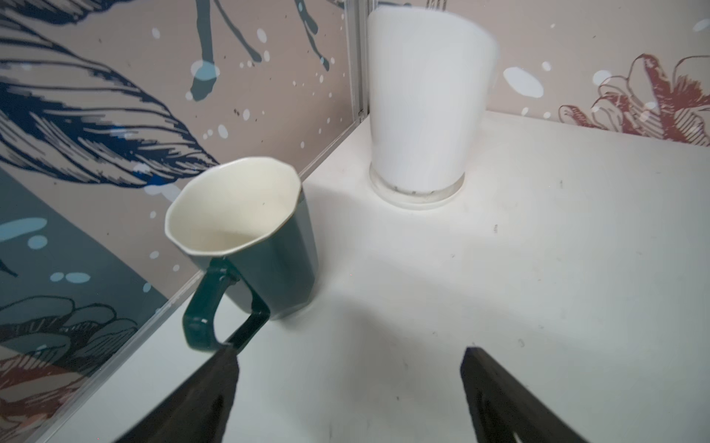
Sideways move to line up with the dark green mug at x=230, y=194, please. Reply in plain English.
Answer: I'd say 9.2 centimetres left.
My camera shows the dark green mug; should I move up or down in this frame to point straight at it? Reply in plain English.
Answer: It's up.
Is the dark green mug beyond where the jaws end up after a 18 centimetres advance along their pointing direction?
Answer: nope
